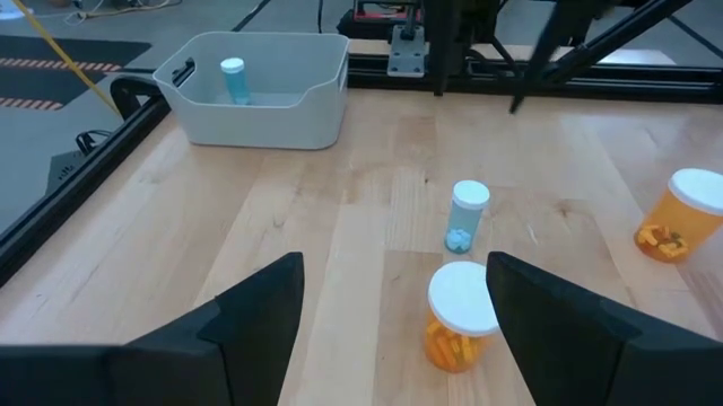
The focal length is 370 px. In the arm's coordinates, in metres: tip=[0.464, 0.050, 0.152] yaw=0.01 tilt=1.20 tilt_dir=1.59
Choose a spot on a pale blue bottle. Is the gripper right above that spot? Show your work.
Pale blue bottle: at (470, 196)
Going straight down, the gripper lands: below the image
Offset right in the image ≈ 0.065 m
Offset up in the image ≈ 0.137 m
Image right, in the arm's axes = (cos(yaw), sin(yaw)) = (cos(0.01), sin(0.01)) = (1.000, 0.010)
Image up, in the arm's axes = (-sin(yaw), cos(yaw)) = (-0.010, 1.000)
Move = offset right · image right + offset up · image up = 0.065 · (1.000, 0.010) + 0.137 · (-0.010, 1.000) = (0.064, 0.138) m
New position = tip + move = (0.464, 0.050) + (0.064, 0.138) = (0.528, 0.188) m
Length of the move = √(0.064² + 0.138²) = 0.152 m
Lined up (within 0.02 m)? 0.152 ≥ 0.02, so no
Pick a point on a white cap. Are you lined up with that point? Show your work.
White cap: at (460, 302)
Going straight down, the gripper lands: below the image
Offset right in the image ≈ 0.040 m
Offset up in the image ≈ 0.047 m
Image right, in the arm's axes = (cos(yaw), sin(yaw)) = (cos(0.01), sin(0.01)) = (1.000, 0.010)
Image up, in the arm's axes = (-sin(yaw), cos(yaw)) = (-0.010, 1.000)
Move = offset right · image right + offset up · image up = 0.040 · (1.000, 0.010) + 0.047 · (-0.010, 1.000) = (0.040, 0.047) m
New position = tip + move = (0.464, 0.050) + (0.040, 0.047) = (0.504, 0.097) m
Length of the move = √(0.040² + 0.047²) = 0.062 m
Lined up (within 0.02 m)? 0.062 ≥ 0.02, so no
